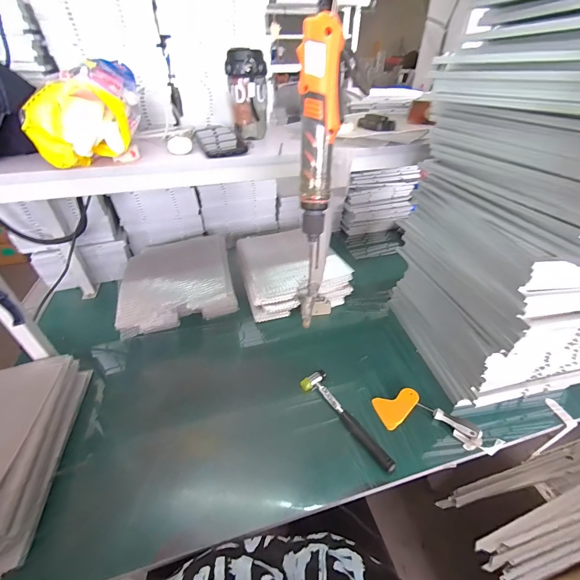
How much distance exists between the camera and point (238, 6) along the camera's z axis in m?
0.75

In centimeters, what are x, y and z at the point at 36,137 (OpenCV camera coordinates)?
(-39.1, -23.5, 45.0)

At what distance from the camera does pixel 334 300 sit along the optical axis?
34.98 inches

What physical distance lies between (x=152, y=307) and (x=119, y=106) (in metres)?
0.43

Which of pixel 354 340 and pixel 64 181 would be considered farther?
pixel 354 340

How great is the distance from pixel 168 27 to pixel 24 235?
0.68 m

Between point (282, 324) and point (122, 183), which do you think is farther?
point (282, 324)

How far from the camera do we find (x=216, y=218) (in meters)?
1.08

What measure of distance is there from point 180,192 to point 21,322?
572 mm

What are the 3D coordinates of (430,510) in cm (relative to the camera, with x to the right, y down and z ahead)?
(51.4, 80.7, 106.7)

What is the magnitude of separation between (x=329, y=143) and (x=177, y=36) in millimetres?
733

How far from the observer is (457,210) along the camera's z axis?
54.1 cm

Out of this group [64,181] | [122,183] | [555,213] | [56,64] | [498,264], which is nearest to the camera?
[555,213]

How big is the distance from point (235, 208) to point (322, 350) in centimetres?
63.0

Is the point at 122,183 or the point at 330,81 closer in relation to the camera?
the point at 330,81

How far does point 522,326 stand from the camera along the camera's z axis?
0.43m

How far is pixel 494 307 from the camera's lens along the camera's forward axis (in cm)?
46.7

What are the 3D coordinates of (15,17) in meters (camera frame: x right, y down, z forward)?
(-0.538, -0.533, 0.571)

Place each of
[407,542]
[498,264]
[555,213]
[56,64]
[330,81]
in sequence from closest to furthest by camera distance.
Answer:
[330,81], [555,213], [498,264], [56,64], [407,542]

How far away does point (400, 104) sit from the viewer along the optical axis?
0.98 m

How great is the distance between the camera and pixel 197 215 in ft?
3.40

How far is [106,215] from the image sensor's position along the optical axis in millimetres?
883

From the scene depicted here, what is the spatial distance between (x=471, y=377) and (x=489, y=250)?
26.5 centimetres
